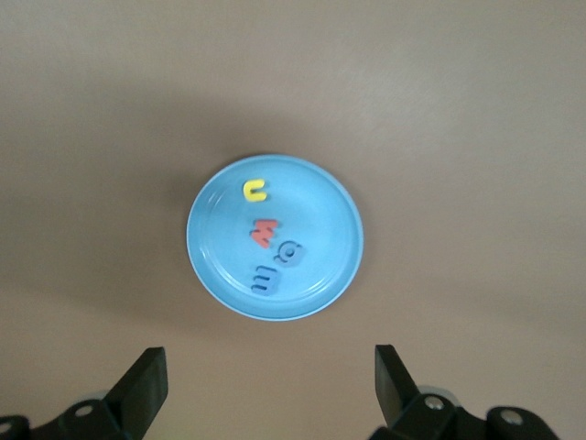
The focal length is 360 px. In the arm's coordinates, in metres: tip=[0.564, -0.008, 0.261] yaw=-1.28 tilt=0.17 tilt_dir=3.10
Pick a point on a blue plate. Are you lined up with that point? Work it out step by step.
Blue plate: at (276, 238)
Going straight down, the gripper lands at: (295, 212)
Error right in the image ≈ -0.023 m
Error up in the image ≈ -0.033 m
Image right, in the arm's axes = (cos(yaw), sin(yaw)) = (cos(-1.28), sin(-1.28)) = (0.287, -0.958)
Image up, in the arm's axes = (-sin(yaw), cos(yaw)) = (0.958, 0.287)
Move = error right × image right + error up × image up = -0.023 × (0.287, -0.958) + (-0.033) × (0.958, 0.287) = (-0.038, 0.013) m
New position = tip + move = (0.564, -0.008) + (-0.038, 0.013) = (0.526, 0.005) m
Distance to move = √((-0.038)² + 0.013²) = 0.040 m
Lined up (within 0.02 m)? 0.040 ≥ 0.02, so no
